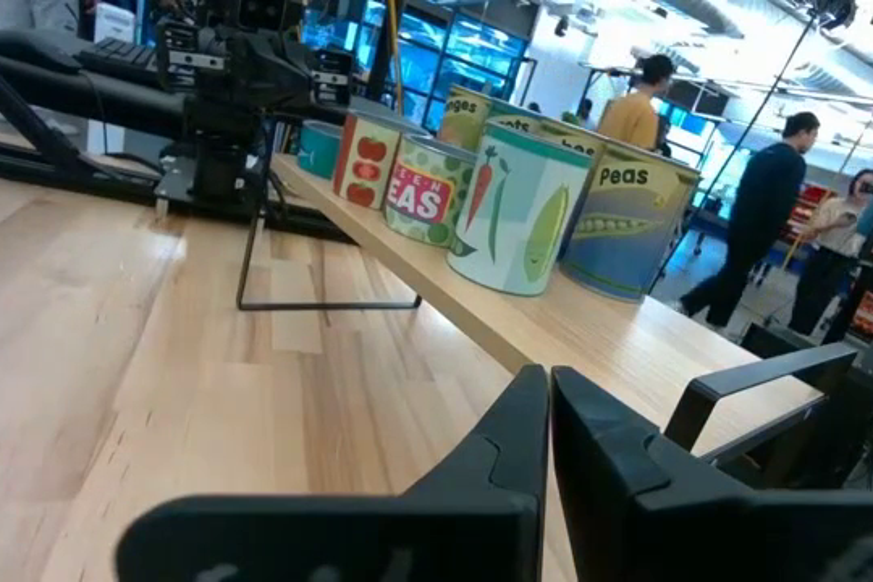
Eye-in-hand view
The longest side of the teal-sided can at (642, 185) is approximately 95 mm.
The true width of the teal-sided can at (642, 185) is 61 mm.
